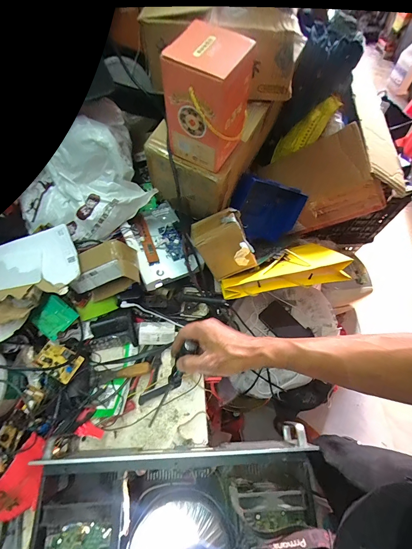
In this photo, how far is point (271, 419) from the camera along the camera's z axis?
3.831 feet

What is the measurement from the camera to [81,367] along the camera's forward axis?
594 mm

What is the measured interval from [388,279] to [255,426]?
95.0 cm

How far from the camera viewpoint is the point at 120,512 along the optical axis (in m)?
0.442

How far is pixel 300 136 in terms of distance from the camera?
862 mm

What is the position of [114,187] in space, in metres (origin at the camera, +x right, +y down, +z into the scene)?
(-0.201, -0.192, 0.616)

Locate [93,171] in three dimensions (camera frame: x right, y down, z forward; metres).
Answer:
(-0.243, -0.222, 0.602)

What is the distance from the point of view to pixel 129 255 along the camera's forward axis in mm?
574

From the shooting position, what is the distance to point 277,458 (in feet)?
1.525

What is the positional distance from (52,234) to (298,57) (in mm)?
743

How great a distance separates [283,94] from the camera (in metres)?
0.619

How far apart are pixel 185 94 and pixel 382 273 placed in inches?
52.89

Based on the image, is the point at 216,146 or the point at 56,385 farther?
the point at 56,385

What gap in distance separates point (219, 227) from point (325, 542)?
54.2 cm

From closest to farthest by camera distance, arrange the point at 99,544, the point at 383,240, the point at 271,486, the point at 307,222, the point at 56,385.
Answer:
1. the point at 99,544
2. the point at 271,486
3. the point at 56,385
4. the point at 307,222
5. the point at 383,240

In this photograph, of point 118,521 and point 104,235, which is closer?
point 118,521

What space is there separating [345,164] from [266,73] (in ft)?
1.026

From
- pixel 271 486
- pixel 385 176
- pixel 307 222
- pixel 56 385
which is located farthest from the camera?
pixel 307 222

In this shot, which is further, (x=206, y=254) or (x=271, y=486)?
(x=206, y=254)

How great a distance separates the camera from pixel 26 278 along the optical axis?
51.4cm

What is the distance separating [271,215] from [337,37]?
0.526 metres

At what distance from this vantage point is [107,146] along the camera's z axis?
577 millimetres

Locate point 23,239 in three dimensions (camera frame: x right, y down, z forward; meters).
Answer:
(-0.367, -0.070, 0.561)
